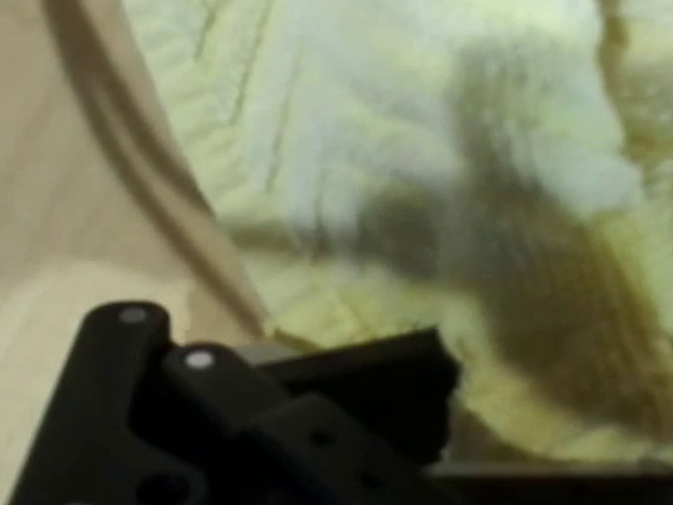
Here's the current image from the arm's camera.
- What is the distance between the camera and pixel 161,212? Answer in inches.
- Around 7.1 inches.
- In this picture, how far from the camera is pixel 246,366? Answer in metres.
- Around 0.112 metres.
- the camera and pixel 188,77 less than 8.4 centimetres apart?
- no
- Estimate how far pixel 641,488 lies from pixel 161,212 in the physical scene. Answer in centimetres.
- Roughly 12.0 centimetres in a straight line.
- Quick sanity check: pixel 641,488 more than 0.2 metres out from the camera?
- no
